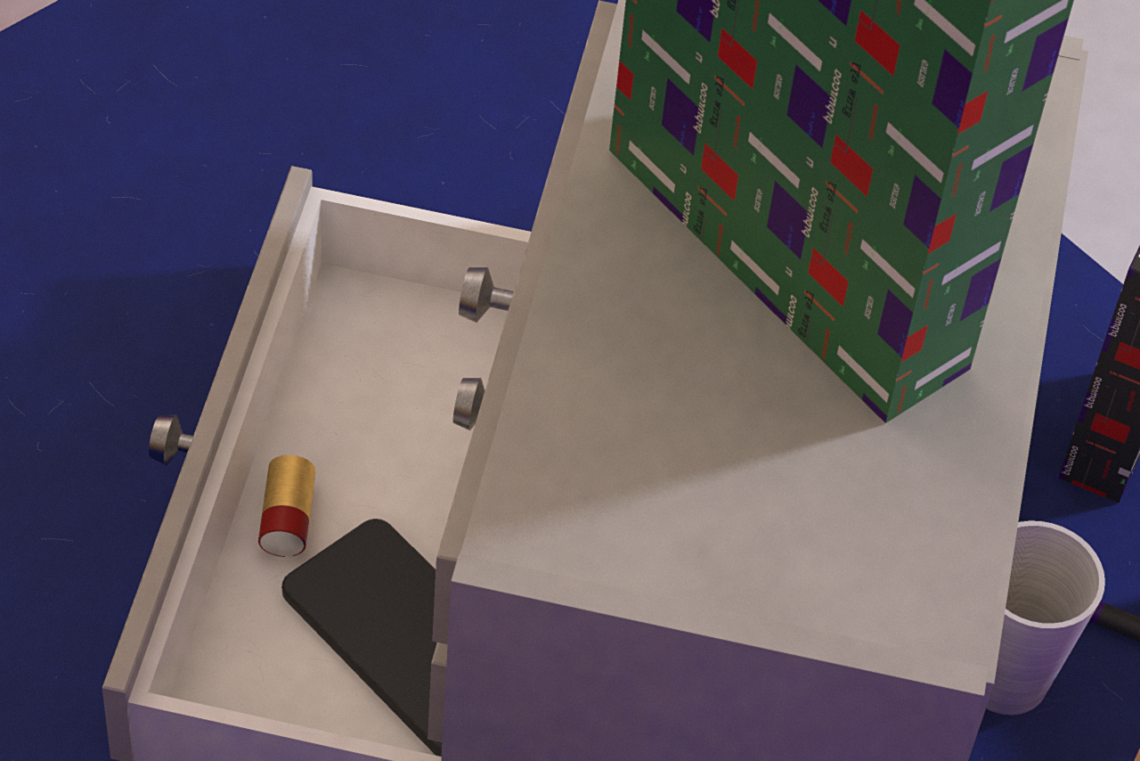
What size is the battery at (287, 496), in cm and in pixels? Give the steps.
Actual size ≈ 5.5 cm
Edges: (280, 555), (293, 455)
Apparent size = √((293 − 280)² + (555 − 455)²) = 101 px
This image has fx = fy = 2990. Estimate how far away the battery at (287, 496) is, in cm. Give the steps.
Distance = focal length × actual size / apparent size = 2990 × 5.5 / 101 = 162.8 cm
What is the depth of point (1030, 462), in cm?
171.1
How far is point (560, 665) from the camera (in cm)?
133.4
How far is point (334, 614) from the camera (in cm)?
159.0
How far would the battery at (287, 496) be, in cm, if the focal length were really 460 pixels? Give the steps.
Distance = focal length × actual size / apparent size = 460 × 5.5 / 101 = 25.0 cm
